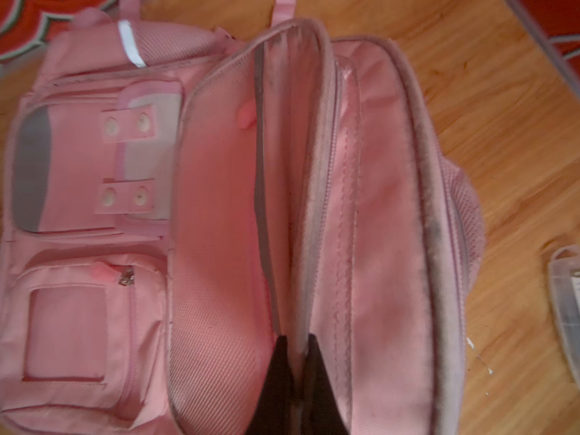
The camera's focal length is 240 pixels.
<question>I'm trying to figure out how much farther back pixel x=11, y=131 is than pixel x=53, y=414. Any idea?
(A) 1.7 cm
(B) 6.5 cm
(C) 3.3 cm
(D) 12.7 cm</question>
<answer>C</answer>
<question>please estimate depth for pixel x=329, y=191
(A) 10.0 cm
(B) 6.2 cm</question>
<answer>A</answer>
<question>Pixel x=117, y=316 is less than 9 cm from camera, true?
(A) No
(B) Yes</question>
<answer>A</answer>
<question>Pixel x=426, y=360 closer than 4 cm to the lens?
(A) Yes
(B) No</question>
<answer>B</answer>
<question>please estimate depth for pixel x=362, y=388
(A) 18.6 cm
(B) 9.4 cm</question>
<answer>B</answer>
